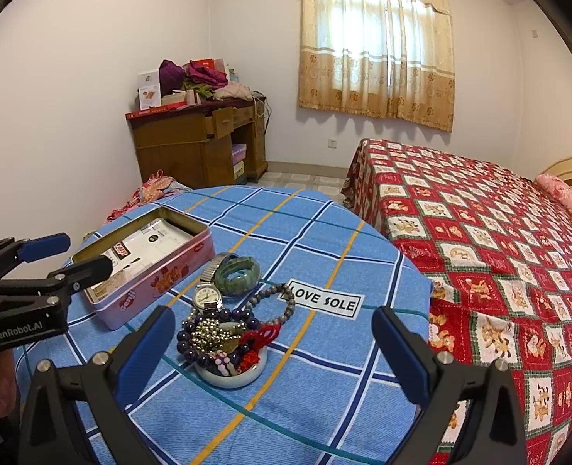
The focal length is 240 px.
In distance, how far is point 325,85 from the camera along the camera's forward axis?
1.782 metres

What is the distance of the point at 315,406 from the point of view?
153 mm

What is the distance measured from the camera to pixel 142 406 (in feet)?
0.454

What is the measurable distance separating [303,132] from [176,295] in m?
2.154

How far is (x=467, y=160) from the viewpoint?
1113 millimetres

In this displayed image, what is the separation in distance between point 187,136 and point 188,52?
107.6cm

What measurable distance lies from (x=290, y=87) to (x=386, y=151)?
1.397m

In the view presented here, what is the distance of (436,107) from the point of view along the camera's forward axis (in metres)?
1.596

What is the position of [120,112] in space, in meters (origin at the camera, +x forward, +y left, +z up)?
(1.043, 0.990, 0.750)

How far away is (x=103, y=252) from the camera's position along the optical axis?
0.998 feet

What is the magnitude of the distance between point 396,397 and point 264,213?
0.355m

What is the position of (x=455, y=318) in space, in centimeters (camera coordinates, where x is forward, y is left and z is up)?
(22.4, -21.3, -10.4)

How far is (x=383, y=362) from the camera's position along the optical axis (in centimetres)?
17.9

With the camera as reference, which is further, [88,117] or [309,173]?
[309,173]

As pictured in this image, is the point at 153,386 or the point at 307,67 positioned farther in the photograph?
the point at 307,67

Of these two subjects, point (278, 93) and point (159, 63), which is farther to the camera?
point (278, 93)

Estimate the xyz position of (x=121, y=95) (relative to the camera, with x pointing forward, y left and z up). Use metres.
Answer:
(1.002, 0.982, 0.860)

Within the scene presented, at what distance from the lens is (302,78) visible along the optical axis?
1790 mm

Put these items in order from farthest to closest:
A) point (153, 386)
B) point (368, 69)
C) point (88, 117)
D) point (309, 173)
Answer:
point (309, 173) > point (368, 69) > point (88, 117) > point (153, 386)

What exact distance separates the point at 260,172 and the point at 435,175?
1.709m

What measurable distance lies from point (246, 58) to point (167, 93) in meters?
1.048

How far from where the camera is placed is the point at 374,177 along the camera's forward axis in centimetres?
72.2

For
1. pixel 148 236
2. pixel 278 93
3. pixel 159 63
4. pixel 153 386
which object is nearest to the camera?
pixel 153 386
